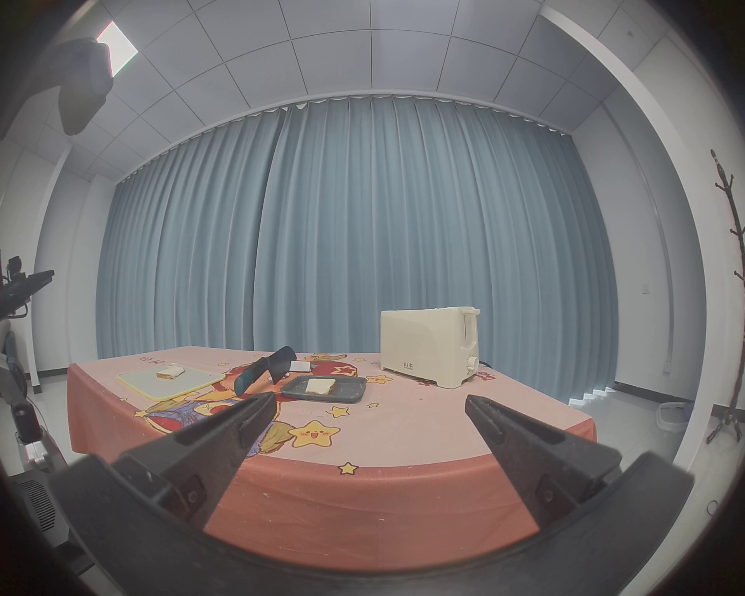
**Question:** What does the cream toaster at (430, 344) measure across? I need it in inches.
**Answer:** About 5.9 inches, judging by the image.

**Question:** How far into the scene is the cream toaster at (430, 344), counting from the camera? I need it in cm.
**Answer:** About 40.2 centimeters.

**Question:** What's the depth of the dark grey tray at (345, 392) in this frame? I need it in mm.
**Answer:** Estimated at 364 millimeters.

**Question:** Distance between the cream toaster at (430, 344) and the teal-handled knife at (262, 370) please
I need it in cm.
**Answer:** The distance is about 33.8 centimeters.

